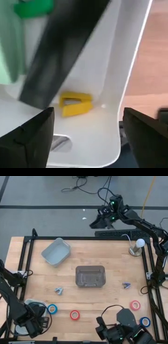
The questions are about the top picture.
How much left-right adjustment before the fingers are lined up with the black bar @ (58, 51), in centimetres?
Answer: Left 2.2 centimetres
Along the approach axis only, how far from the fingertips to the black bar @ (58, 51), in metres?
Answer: About 0.026 metres
